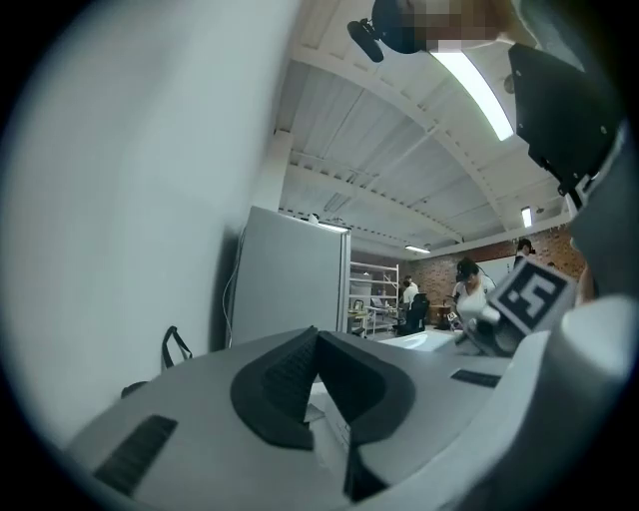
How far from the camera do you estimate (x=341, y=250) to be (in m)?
1.16

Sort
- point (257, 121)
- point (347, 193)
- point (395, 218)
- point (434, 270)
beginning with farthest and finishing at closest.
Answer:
point (434, 270), point (395, 218), point (347, 193), point (257, 121)

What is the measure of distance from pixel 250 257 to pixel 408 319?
436.1 centimetres

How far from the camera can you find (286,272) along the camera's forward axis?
2.999 ft

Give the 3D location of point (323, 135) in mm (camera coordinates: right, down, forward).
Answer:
(69, -2017, 2213)

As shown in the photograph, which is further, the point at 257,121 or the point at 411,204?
the point at 411,204

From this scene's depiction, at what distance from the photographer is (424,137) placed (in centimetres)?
158.7

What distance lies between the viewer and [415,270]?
624.1cm

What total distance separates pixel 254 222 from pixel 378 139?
2.60 metres

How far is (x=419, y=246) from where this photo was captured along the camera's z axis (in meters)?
5.90

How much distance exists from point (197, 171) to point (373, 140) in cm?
278.1

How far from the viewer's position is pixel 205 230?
0.60 m

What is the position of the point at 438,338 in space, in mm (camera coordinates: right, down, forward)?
(585, 430, 565)

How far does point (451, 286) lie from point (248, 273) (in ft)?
23.92

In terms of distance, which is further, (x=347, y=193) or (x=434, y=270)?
(x=434, y=270)

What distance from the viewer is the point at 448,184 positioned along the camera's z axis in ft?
8.95

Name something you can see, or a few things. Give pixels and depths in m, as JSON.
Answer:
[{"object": "grey partition", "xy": [291, 290], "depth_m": 0.913}]

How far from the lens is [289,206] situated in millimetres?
4755
